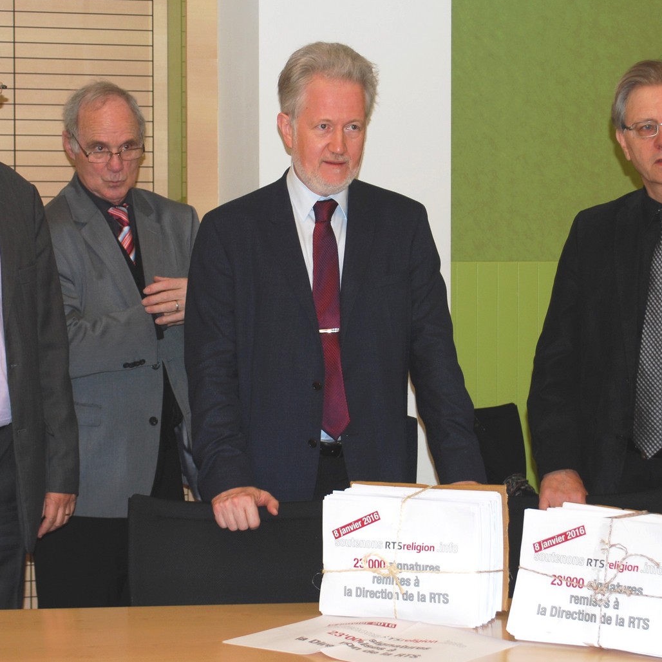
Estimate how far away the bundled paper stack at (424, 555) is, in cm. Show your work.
Edges: (322, 555), (506, 555)
Real span ≈ 30.4 cm
Apparent span = 506 - 322 = 184 px
Focal length ≈ 1010 px
Depth = focal length · real span / apparent span = 1010 · 30.4 / 184 = 166.9 cm
